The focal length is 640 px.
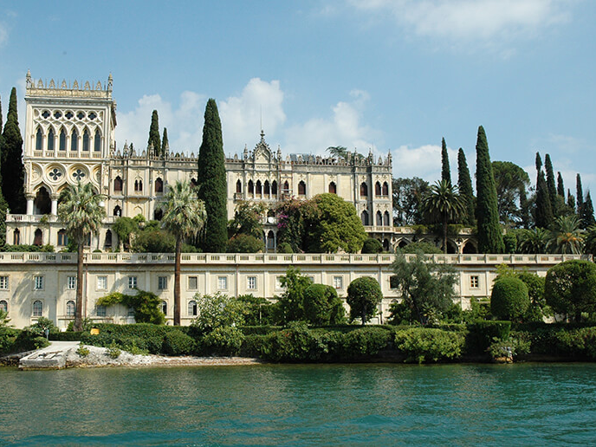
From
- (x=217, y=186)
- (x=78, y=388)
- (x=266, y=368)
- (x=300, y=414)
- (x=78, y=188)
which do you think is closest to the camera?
(x=300, y=414)

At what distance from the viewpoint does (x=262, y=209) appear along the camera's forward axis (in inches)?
2713

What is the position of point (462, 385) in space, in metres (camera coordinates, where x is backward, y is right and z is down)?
(-31.45, 7.98, 7.86)

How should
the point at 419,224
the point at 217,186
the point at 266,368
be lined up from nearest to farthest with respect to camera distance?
the point at 266,368 < the point at 217,186 < the point at 419,224

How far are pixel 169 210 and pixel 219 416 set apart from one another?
24553mm

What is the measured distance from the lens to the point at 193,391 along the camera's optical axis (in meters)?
29.5

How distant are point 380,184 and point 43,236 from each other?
127 ft

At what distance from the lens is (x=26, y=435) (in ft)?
70.5

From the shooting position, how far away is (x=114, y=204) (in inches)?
2726

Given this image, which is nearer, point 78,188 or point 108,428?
point 108,428

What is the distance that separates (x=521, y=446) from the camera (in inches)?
825

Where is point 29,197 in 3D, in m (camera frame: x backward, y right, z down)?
(-64.96, -27.57, -2.71)

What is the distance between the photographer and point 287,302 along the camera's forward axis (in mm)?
43466

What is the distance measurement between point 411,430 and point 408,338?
1773 centimetres

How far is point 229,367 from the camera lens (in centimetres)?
3917

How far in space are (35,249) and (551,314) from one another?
41.9m

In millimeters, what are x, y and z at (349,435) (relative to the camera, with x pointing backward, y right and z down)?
(-21859, 1748, 7199)

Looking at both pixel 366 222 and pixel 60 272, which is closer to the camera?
pixel 60 272

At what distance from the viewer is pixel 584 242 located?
200ft

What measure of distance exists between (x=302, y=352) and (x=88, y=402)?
16.5 m

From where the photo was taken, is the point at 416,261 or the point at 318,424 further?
the point at 416,261

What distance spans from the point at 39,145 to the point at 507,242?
50626 millimetres

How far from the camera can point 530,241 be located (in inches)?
2563
